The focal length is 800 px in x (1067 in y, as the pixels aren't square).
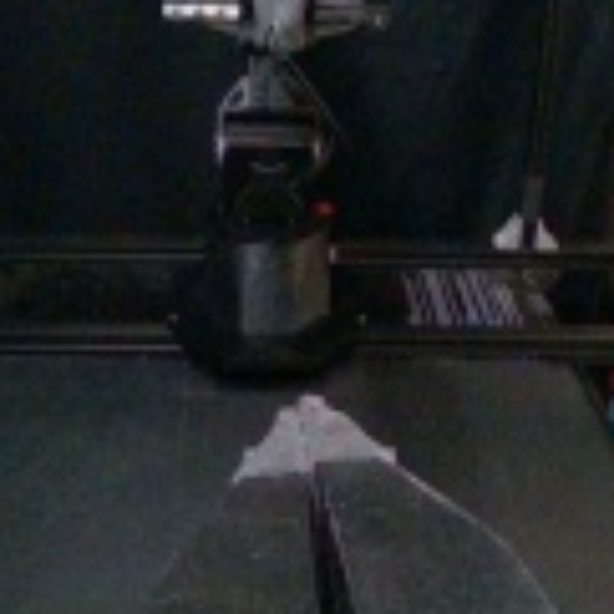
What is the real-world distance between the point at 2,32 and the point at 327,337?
18.77 inches

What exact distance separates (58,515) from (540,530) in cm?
37.8

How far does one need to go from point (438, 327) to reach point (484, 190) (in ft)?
0.75

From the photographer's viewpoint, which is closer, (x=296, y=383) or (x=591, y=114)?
(x=296, y=383)

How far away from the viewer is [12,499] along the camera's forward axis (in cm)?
62.3

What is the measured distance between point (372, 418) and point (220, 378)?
15.0 cm

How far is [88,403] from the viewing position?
725 mm

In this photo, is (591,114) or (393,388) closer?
(393,388)

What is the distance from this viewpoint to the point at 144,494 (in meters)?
0.64

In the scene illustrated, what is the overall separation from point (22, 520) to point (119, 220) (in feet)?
1.46

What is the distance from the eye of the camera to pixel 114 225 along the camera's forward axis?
3.293 feet

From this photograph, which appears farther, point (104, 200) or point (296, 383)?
point (104, 200)

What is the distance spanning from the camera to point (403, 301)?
89.5 cm

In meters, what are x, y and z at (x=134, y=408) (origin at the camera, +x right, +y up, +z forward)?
(-0.158, -0.070, 0.724)

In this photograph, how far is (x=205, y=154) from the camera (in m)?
0.98

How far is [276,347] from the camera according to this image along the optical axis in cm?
76.4

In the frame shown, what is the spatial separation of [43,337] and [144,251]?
0.618 ft

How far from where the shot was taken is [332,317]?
2.671 ft

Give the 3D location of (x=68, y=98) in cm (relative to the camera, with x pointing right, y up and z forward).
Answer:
(-28.6, 18.7, 94.7)

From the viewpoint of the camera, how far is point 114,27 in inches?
36.33

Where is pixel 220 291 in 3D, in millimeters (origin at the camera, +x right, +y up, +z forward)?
(-84, 11, 775)
